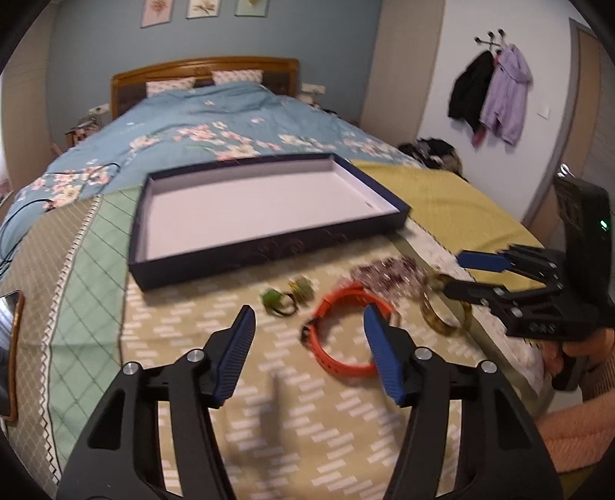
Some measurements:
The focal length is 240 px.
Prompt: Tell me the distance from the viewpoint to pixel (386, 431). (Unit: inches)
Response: 4.3in from the camera.

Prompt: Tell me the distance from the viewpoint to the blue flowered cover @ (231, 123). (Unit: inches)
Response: 34.3in from the camera.

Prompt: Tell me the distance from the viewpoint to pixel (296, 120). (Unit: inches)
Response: 44.0in from the camera.

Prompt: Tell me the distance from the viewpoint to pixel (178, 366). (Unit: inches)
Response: 2.5in from the camera.

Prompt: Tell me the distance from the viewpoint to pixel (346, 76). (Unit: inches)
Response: 81.5in from the camera.

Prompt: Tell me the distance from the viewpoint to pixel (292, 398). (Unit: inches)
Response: 4.8in from the camera.

